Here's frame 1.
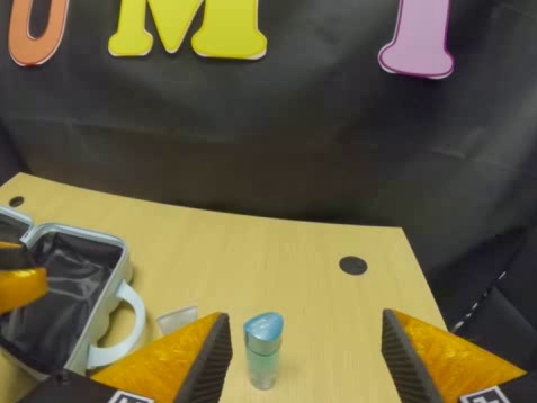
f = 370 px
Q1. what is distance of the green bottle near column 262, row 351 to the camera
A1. 13.6 in.

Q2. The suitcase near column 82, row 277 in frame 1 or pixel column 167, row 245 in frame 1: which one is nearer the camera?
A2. The suitcase near column 82, row 277 in frame 1.

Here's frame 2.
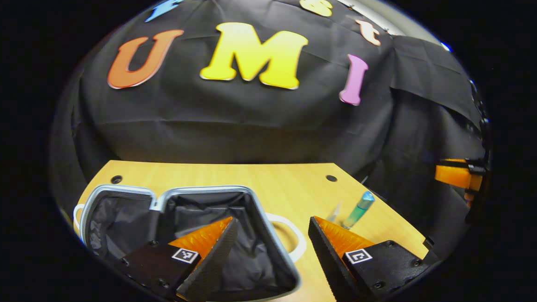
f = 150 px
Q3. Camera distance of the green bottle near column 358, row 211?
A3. 10.5 in.

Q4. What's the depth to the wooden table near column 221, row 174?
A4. 19.4 in.

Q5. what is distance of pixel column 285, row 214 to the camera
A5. 14.5 in.

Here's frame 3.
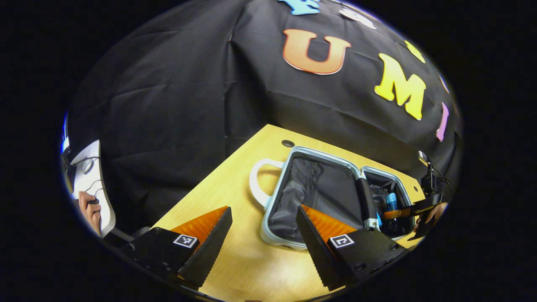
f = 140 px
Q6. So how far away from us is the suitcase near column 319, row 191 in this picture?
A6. 10.3 in.

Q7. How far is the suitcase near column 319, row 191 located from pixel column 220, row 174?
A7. 8.8 in.

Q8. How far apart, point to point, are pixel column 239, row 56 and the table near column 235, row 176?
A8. 23.6 in.

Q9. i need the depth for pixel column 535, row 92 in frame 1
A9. 23.1 in.

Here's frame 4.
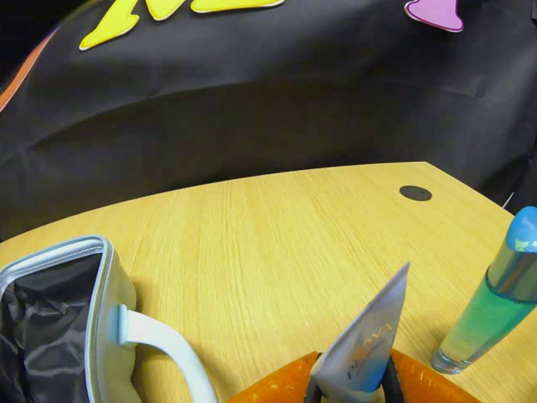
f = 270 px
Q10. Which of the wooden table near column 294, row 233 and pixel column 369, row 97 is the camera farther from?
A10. Pixel column 369, row 97.

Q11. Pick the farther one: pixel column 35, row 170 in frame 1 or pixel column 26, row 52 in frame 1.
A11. Pixel column 35, row 170 in frame 1.

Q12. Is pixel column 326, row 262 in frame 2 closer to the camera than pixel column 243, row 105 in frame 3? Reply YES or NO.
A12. YES.

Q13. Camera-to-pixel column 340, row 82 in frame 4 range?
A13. 15.4 in.

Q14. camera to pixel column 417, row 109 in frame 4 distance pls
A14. 17.1 in.

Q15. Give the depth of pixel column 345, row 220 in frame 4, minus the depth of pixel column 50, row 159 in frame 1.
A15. -21.8 in.

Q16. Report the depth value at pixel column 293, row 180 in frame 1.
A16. 29.5 in.

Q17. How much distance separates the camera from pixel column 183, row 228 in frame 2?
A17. 9.5 in.

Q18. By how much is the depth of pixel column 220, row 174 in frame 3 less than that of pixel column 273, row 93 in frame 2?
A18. 7.8 in.

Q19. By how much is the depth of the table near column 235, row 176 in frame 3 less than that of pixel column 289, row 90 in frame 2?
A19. 8.0 in.

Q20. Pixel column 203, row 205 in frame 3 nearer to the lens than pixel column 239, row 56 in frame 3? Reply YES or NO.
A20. YES.

